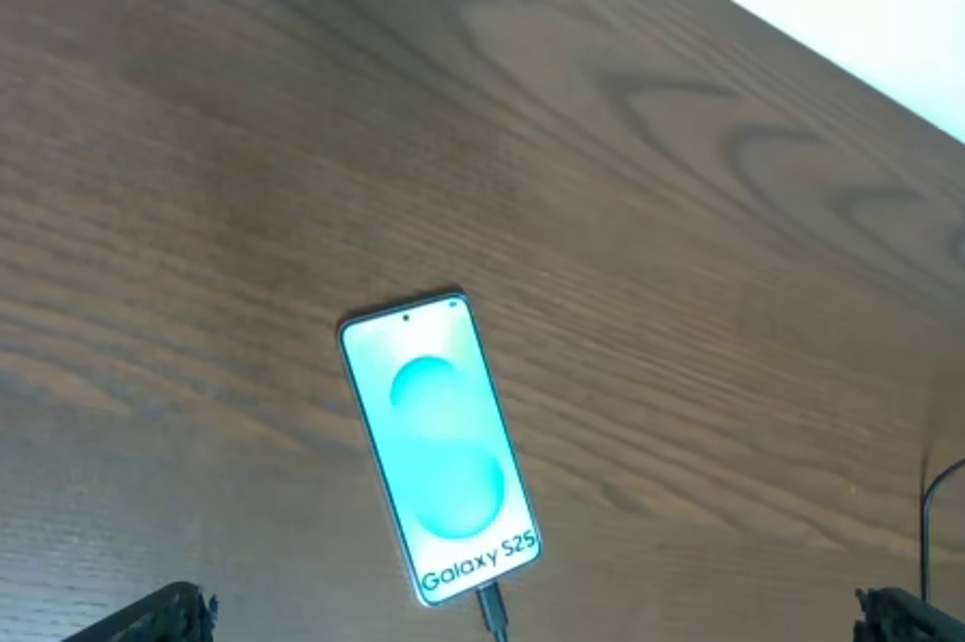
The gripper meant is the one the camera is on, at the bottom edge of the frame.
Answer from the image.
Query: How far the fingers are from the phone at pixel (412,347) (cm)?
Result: 26.5
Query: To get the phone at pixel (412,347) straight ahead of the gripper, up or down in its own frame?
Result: down
